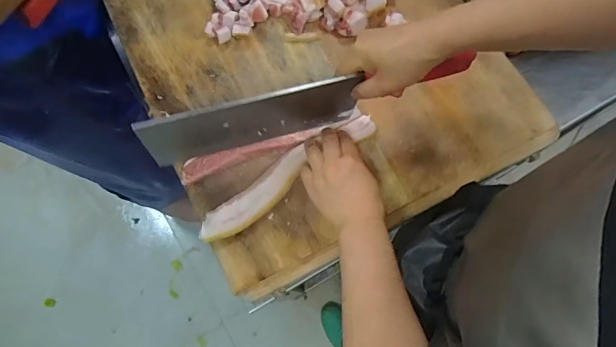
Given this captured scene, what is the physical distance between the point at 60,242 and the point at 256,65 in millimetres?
1107

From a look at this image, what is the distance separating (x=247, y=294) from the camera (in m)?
0.479

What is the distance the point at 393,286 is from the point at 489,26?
0.239 metres

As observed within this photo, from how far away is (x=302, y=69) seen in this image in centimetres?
55.5

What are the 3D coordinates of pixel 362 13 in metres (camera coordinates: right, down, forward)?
(0.073, -0.216, 0.555)

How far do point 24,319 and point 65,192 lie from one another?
40.3 cm

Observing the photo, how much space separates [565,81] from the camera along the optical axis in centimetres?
57.7

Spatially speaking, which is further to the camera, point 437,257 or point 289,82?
point 289,82

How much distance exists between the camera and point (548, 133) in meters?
0.517

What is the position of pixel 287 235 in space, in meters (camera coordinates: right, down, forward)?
(-0.025, 0.075, 0.495)

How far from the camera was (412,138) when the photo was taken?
20.86 inches

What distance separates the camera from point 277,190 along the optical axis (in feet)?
1.622

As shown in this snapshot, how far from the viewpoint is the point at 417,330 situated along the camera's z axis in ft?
1.117

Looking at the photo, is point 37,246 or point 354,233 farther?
point 37,246

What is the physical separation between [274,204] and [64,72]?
1.210 ft

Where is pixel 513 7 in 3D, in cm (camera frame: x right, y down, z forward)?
(16.9, -13.7, 34.0)

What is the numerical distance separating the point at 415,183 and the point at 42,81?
1.698 ft

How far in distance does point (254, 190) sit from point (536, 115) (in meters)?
0.372

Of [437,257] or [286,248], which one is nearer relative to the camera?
[437,257]

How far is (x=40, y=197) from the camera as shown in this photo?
1.325 meters

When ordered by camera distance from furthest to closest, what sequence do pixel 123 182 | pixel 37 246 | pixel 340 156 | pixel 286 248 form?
pixel 37 246 → pixel 123 182 → pixel 286 248 → pixel 340 156

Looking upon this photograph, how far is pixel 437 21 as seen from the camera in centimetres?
36.8

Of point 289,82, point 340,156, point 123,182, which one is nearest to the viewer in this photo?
point 340,156
